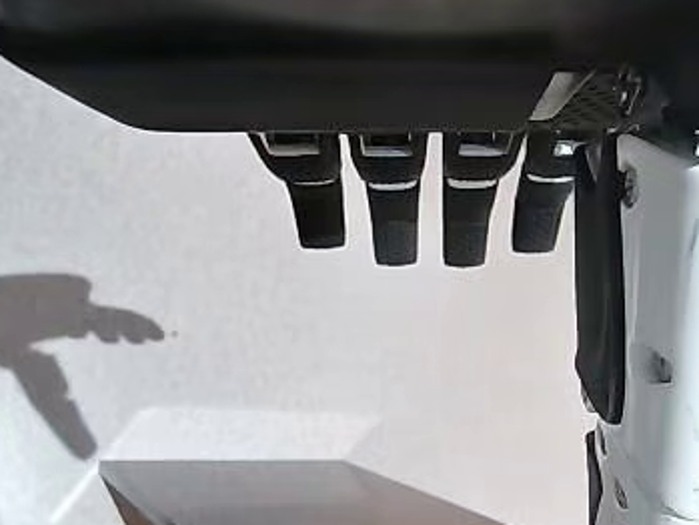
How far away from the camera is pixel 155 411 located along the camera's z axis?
658 millimetres

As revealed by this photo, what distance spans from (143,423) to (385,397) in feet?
0.93

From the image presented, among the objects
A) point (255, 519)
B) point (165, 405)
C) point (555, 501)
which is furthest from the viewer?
point (555, 501)

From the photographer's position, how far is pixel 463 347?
2.888ft

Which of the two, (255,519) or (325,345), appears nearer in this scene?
(255,519)

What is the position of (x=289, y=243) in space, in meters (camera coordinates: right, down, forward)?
(-0.068, -0.020, 0.770)

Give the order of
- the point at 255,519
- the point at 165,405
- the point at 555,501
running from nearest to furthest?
1. the point at 255,519
2. the point at 165,405
3. the point at 555,501

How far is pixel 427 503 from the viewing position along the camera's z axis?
0.57 metres

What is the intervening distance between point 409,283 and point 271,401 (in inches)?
9.57

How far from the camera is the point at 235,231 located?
2.420 ft

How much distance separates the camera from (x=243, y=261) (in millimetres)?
737

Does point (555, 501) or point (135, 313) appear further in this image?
point (555, 501)

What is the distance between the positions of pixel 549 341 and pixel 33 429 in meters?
0.69

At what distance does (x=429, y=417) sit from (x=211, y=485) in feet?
1.11

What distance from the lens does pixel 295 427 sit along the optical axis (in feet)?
2.40

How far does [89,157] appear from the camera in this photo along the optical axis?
26.56 inches

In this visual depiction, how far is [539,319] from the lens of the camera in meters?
0.97

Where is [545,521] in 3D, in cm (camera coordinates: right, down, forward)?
(28.6, 38.1, 90.2)

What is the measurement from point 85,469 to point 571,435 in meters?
0.68

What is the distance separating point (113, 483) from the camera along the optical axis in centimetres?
58.8

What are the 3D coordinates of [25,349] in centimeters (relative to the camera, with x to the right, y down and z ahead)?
(-28.2, 7.9, 61.3)

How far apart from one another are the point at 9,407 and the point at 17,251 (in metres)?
0.14

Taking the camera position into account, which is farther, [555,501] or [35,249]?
[555,501]
